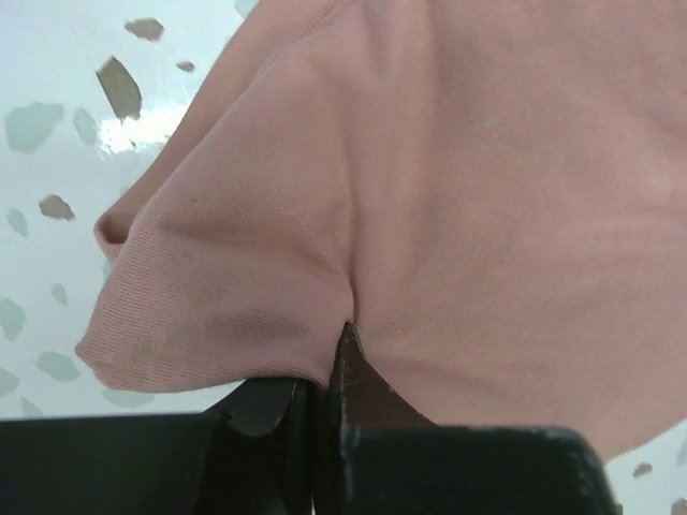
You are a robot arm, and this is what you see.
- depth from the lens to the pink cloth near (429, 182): 14 cm.
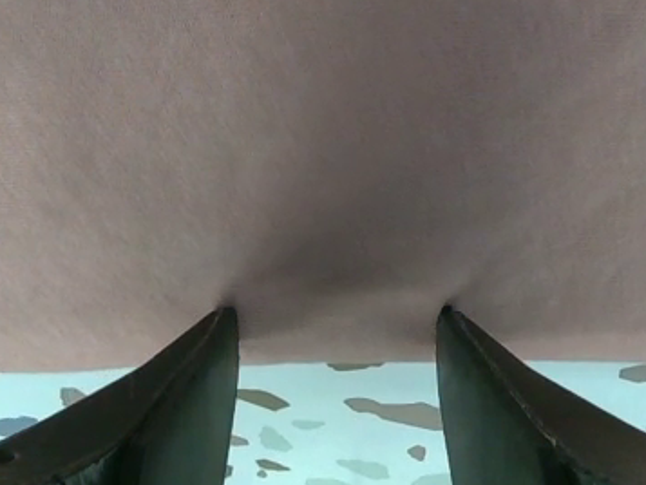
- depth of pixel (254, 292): 15 cm.
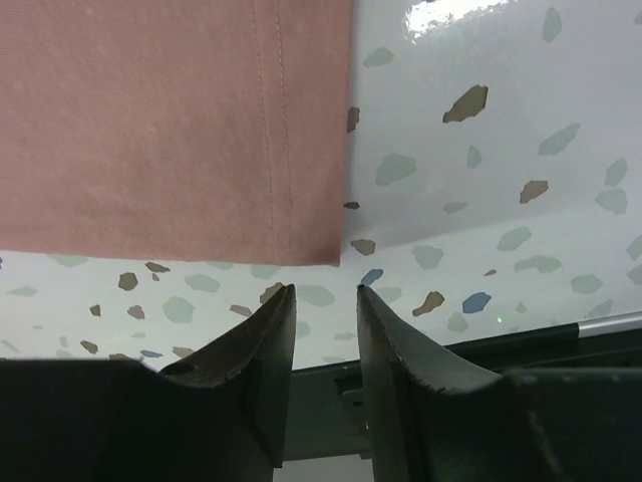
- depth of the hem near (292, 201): 15 cm.
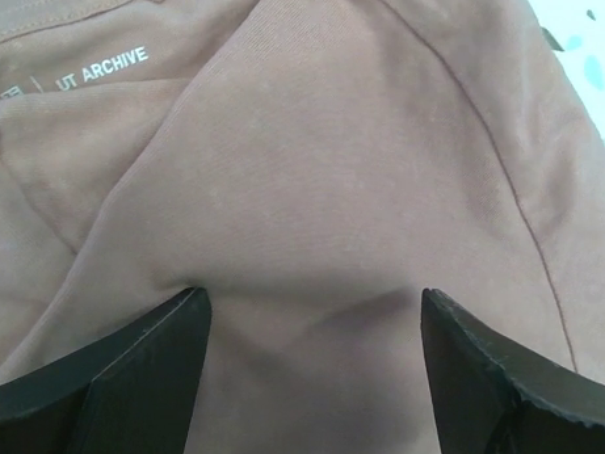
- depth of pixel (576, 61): 19 cm.
